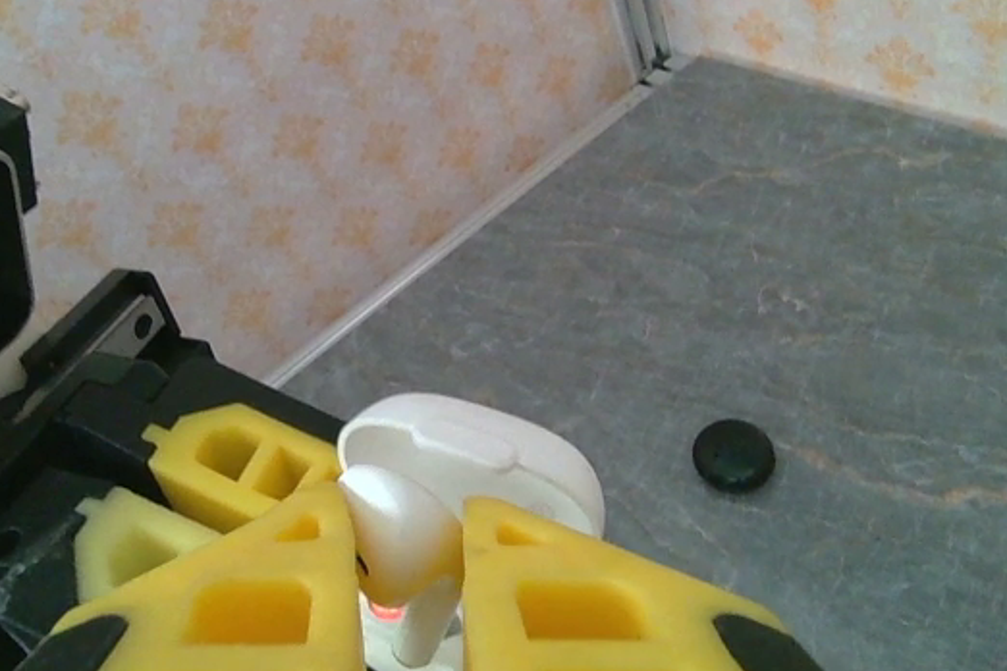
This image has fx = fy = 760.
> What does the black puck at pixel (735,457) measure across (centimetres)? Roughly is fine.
Roughly 5 centimetres.
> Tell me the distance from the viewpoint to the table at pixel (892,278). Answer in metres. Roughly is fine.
Somewhere near 0.54 metres.
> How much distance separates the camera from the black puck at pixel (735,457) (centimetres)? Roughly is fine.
Its depth is about 48 centimetres.
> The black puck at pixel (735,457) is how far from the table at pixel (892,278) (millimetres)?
Approximately 189 millimetres.
